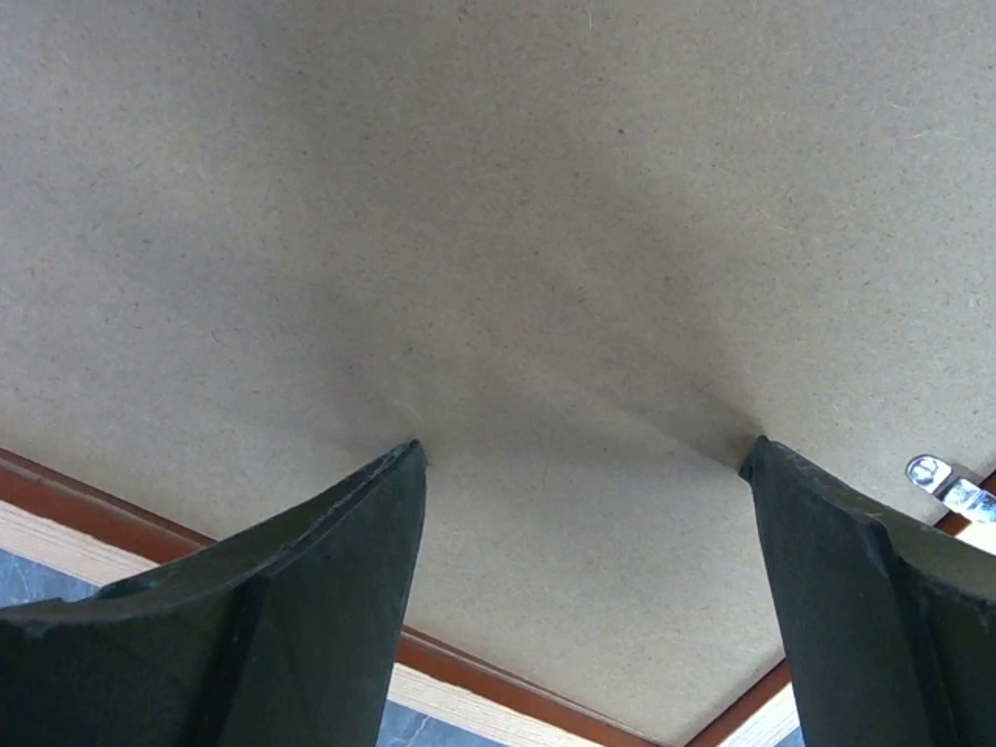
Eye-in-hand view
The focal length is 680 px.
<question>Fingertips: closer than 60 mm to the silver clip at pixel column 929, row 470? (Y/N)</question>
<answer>N</answer>
